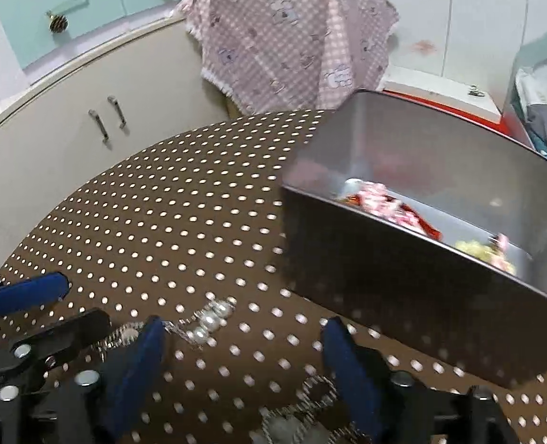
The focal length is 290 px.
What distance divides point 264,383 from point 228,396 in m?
0.017

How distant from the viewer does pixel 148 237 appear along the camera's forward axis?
0.574 feet

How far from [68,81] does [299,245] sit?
2.329 ft

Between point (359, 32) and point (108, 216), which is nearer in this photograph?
point (108, 216)

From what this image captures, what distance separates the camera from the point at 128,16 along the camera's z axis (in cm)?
65.7

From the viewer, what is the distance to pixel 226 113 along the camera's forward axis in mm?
1112

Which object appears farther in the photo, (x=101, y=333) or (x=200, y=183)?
(x=200, y=183)

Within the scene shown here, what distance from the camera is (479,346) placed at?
0.290ft

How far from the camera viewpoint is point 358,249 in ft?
0.309

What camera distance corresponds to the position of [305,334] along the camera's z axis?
127mm

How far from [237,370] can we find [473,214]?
161mm

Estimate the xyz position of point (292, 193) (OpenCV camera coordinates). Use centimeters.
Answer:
(0.6, -0.9, 9.4)

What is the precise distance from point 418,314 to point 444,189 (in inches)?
3.61

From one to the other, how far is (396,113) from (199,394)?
168 mm

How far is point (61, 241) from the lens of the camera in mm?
180

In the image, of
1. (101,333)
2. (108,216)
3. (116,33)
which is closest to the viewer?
(101,333)

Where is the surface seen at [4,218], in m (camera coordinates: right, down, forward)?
(-0.577, -0.025, 0.438)

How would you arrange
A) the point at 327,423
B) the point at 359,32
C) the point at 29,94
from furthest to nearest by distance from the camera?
the point at 359,32, the point at 29,94, the point at 327,423

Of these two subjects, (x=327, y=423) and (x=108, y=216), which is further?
(x=108, y=216)

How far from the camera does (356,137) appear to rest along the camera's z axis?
15.9 centimetres

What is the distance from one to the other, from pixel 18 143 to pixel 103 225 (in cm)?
51.7

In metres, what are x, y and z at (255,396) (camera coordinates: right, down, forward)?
(-0.006, 0.074, 0.109)

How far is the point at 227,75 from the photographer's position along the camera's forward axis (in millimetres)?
933
